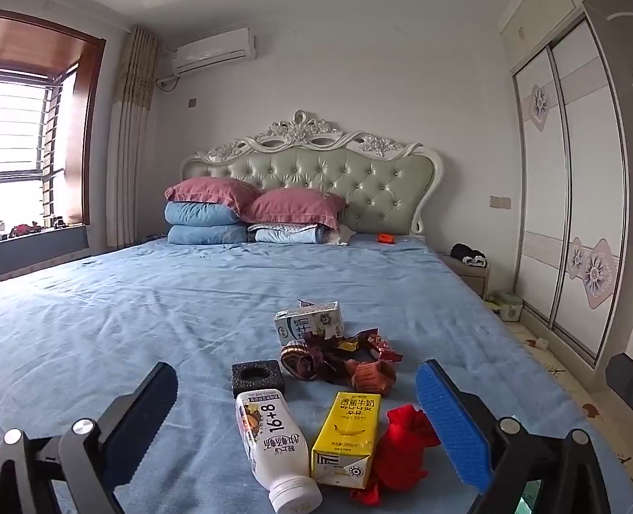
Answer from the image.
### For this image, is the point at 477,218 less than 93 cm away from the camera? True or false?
False.

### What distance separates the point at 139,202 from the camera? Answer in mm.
2215 mm.

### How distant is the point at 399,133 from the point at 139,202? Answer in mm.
Estimated: 2222 mm.

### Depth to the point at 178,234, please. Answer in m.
Close to 1.878 m.

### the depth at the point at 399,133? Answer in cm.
I'd estimate 209.8 cm.

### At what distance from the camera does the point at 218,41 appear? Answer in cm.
203.2 cm from the camera.

